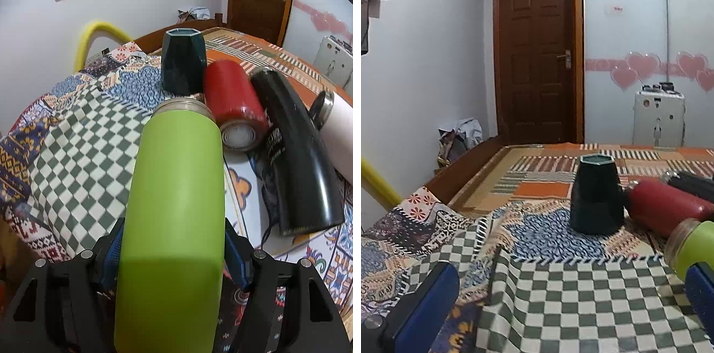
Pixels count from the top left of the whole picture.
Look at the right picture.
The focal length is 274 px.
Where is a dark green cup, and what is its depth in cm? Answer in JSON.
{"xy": [596, 196], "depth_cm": 32.3}
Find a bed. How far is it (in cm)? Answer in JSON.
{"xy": [595, 327], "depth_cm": 19.8}
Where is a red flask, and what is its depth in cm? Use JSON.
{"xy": [666, 205], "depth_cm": 29.4}
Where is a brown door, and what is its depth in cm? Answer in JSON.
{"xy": [535, 60], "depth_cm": 254.1}
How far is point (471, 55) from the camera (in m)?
2.21
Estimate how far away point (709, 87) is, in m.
1.98
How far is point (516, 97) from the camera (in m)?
2.71
